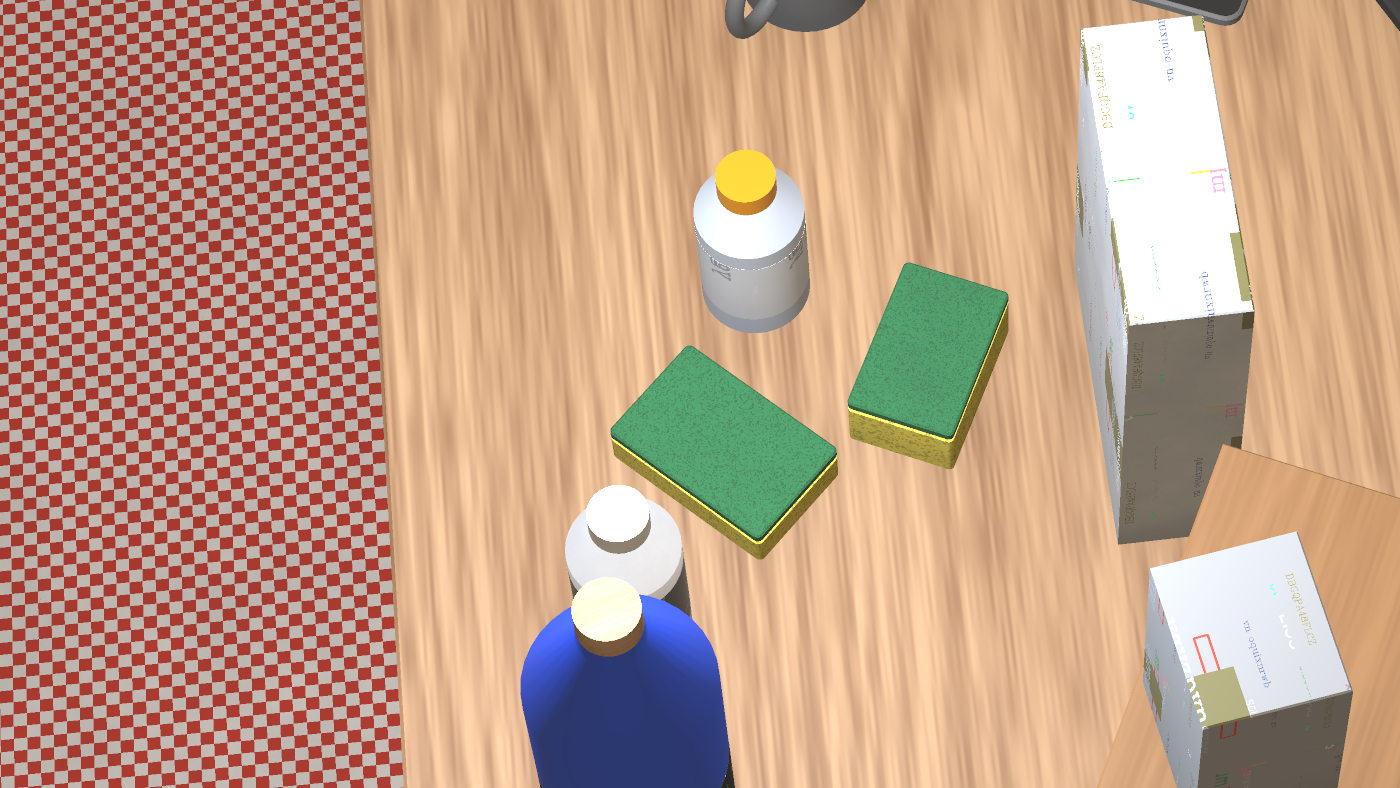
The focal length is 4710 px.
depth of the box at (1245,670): 6 ft
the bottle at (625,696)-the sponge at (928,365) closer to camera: the bottle
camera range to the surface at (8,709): 11 ft
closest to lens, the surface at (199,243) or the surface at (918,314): the surface at (918,314)
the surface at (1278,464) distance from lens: 7 ft
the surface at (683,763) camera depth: 7 ft
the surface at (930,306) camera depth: 8 ft
